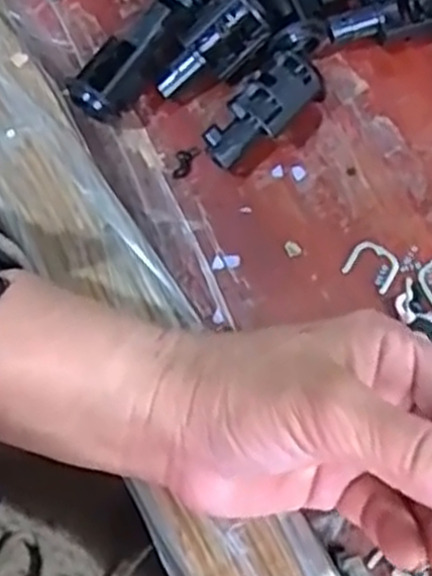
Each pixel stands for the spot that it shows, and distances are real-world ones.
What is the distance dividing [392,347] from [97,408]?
9.1 cm

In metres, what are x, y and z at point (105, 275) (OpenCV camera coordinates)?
(-0.040, -0.006, 0.300)

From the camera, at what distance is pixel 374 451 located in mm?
218

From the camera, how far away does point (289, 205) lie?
12.44 inches

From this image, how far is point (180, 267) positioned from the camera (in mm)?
314

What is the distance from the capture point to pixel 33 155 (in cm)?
31.3

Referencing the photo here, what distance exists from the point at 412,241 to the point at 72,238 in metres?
0.131

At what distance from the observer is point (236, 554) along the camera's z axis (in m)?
0.279

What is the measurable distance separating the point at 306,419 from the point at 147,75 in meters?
0.164

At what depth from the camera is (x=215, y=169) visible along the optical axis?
0.322m

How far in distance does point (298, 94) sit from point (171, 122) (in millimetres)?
57

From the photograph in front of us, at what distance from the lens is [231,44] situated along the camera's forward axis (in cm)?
32.2

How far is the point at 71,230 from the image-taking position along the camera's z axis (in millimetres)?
306

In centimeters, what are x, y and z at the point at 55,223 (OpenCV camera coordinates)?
(-6.1, -2.6, 30.6)

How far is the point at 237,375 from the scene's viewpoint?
234 mm

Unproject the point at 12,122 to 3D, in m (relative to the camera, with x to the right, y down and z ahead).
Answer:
(-0.080, -0.066, 0.315)
